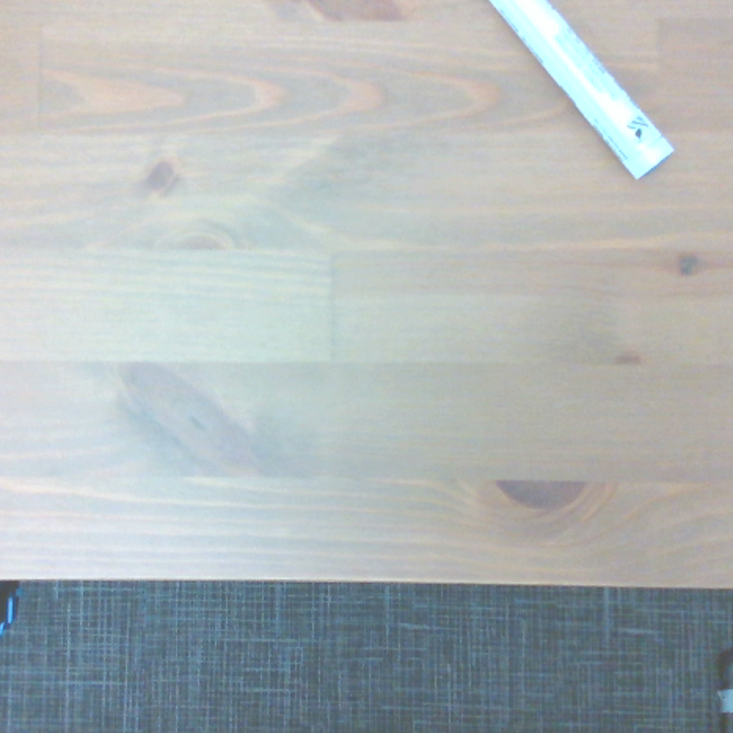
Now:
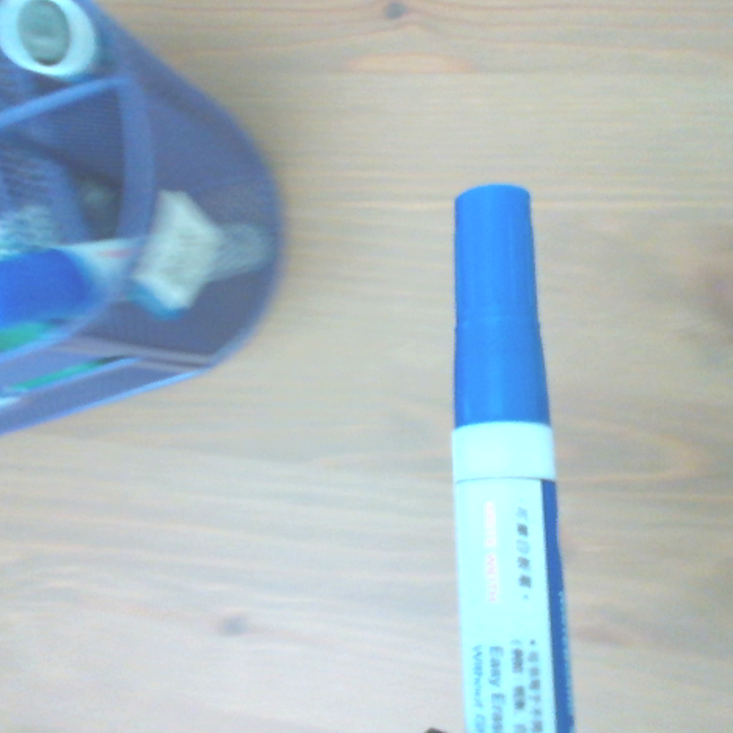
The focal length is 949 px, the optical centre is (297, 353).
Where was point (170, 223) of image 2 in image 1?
out of view
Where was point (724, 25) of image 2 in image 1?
out of view
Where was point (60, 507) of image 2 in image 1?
out of view
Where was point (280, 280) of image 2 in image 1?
out of view
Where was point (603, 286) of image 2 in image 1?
out of view
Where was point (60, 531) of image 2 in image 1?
out of view
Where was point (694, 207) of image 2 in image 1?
out of view
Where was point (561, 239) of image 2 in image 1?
out of view
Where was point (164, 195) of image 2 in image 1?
out of view
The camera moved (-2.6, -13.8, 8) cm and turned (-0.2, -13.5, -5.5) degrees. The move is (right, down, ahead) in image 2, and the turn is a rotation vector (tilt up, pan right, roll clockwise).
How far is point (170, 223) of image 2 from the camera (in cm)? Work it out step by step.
In image 1: out of view, so can't triangulate
Depth by eye ≈ 24.6 cm
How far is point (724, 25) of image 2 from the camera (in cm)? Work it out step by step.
In image 1: out of view, so can't triangulate
Depth by eye ≈ 29.6 cm
